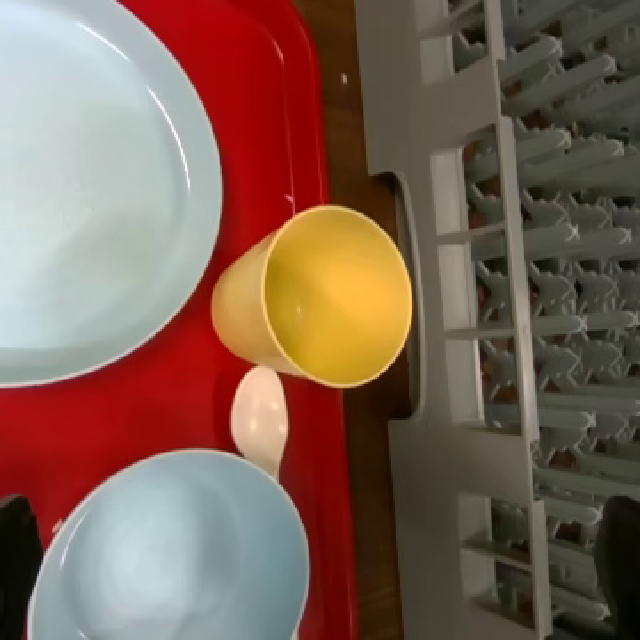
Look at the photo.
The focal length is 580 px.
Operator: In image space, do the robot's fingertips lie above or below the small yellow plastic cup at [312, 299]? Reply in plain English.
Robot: The robot's fingertips appear below the small yellow plastic cup at [312, 299] in the shot.
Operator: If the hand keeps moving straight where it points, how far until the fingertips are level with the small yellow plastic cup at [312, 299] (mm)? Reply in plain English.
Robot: To be level with the small yellow plastic cup at [312, 299], the gripper must still advance 209 mm.
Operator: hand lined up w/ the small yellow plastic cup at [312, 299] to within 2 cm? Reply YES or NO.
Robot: NO
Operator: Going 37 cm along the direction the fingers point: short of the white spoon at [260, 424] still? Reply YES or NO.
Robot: NO
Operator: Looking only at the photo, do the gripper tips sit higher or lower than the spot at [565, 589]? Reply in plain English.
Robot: In the photo, the gripper tips appear higher than the spot at [565, 589].
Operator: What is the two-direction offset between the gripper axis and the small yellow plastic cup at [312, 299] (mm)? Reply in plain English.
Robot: The alignment correction needed for the small yellow plastic cup at [312, 299] in the gripper's own frame is 6 mm left and 52 mm down.
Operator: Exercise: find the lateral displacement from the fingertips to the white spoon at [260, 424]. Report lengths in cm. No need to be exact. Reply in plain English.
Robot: Relative to the jaws, the side-to-side position of the white spoon at [260, 424] is 3 cm left.
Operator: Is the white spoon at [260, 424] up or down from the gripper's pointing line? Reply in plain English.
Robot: In the gripper's frame, pointing straight at the white spoon at [260, 424] requires the gripper to move down.
